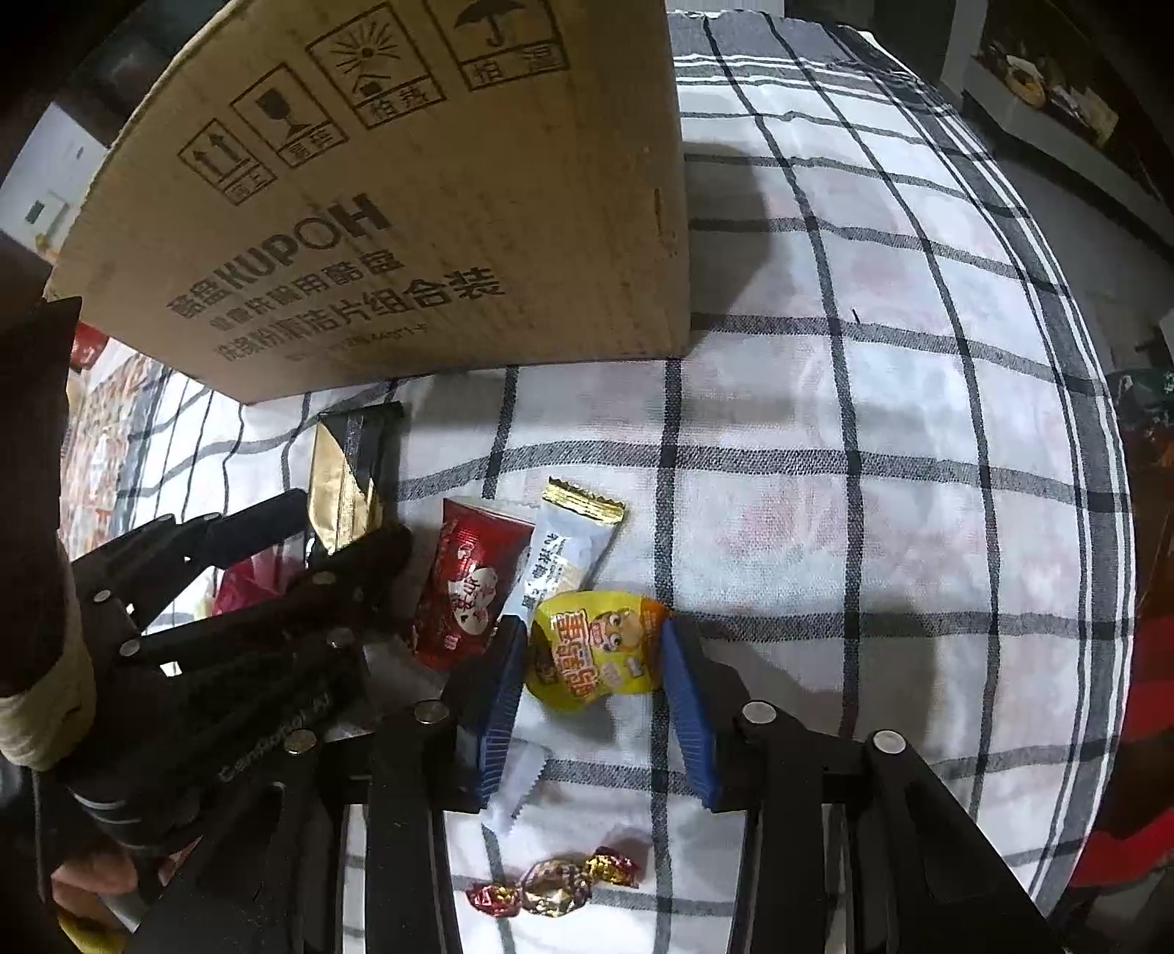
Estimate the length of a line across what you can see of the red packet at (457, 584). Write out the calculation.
True size ~ 2.6 cm
Opposite edges: (427, 577), (507, 596)
Size in the image = sqrt((507 - 427)**2 + (596 - 577)**2) = 82 px
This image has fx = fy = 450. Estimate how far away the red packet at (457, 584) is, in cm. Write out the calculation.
Distance from the camera = focal length * true size / size in the image = 450 * 2.6 / 82 = 14.3 cm
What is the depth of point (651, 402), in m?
0.15
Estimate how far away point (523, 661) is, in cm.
11.3
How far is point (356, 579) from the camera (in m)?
0.13
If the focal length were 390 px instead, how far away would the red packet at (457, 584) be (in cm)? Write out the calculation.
Distance from the camera = focal length * true size / size in the image = 390 * 2.6 / 82 = 12.4 cm
